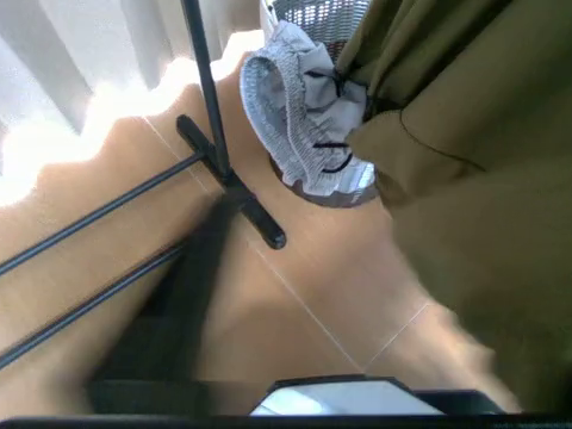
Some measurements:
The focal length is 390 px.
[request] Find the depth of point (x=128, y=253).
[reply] 0.823 m
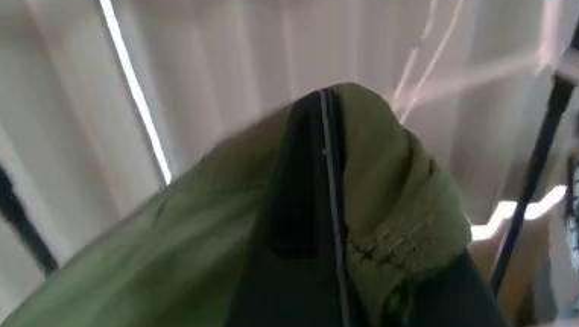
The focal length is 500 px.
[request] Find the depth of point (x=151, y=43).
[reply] 0.771 m
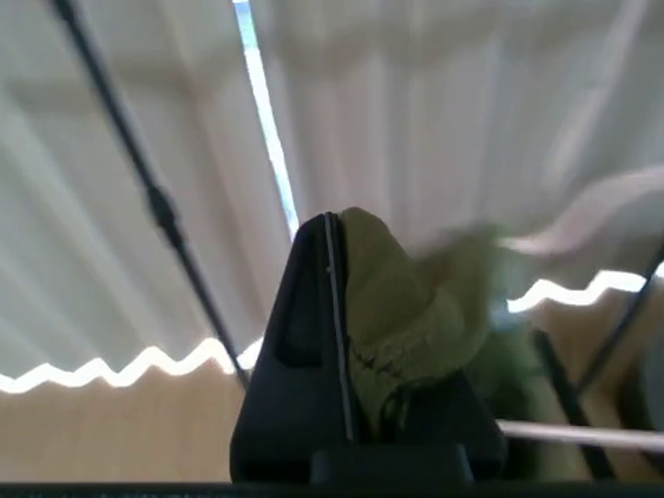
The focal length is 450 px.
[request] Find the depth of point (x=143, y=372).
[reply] 1.337 m
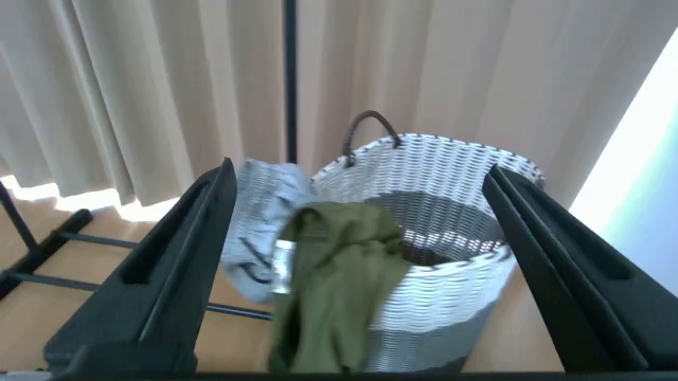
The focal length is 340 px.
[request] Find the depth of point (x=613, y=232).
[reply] 0.812 m
